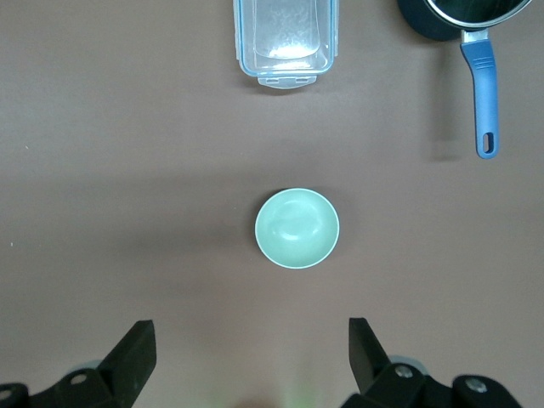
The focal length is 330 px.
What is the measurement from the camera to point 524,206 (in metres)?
0.572

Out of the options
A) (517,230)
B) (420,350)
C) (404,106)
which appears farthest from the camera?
(420,350)

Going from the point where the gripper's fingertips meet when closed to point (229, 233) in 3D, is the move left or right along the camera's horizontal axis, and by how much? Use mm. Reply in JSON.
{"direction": "left", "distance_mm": 67}

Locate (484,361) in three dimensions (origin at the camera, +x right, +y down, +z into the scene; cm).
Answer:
(41.6, 30.9, 64.3)

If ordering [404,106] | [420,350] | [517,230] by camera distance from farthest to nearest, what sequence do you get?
[420,350], [517,230], [404,106]

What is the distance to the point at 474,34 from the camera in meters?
0.448

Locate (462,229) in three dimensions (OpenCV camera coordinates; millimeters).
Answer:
(336, 42, 581)

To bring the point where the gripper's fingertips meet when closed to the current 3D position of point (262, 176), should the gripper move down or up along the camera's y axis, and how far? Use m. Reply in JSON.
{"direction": "up", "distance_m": 0.109}

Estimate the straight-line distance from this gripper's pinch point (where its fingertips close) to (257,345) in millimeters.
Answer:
512

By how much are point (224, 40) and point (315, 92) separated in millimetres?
163

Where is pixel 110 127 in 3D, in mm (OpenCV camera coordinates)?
(-269, -128, 538)

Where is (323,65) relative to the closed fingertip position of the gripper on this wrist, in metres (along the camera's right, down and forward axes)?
(0.079, -0.254, 0.290)

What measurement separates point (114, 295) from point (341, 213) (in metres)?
0.440

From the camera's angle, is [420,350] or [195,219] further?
[420,350]

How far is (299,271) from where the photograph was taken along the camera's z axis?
23.54 inches

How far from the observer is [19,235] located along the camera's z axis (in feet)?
1.890

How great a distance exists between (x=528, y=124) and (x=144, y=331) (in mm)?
652

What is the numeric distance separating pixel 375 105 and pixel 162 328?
21.74 inches

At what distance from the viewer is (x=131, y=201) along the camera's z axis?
0.566 meters

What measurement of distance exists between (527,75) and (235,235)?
54.7 cm

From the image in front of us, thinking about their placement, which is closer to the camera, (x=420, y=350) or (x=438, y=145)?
(x=438, y=145)

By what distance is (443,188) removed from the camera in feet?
1.853

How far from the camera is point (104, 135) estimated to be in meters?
0.540

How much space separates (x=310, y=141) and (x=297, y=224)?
0.466 feet

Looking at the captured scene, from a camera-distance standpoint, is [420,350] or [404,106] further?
[420,350]

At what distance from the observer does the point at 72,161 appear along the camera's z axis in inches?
21.61

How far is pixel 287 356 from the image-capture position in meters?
0.636
